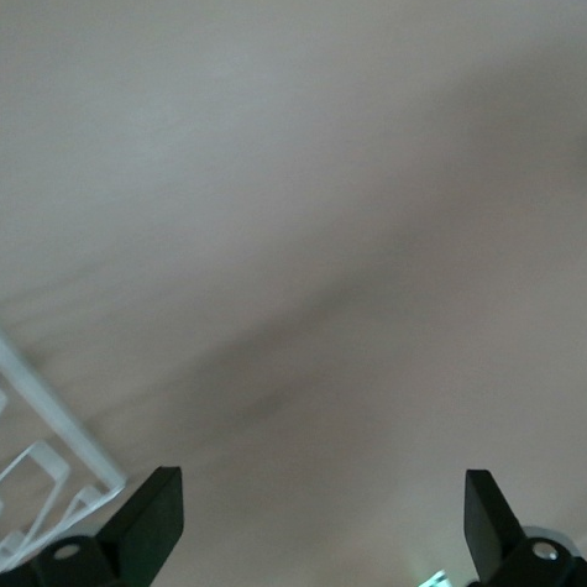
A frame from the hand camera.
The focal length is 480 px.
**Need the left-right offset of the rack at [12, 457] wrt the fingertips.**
31.3cm to the left

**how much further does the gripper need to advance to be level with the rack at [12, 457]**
Approximately 27.3cm

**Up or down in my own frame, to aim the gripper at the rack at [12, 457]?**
Down

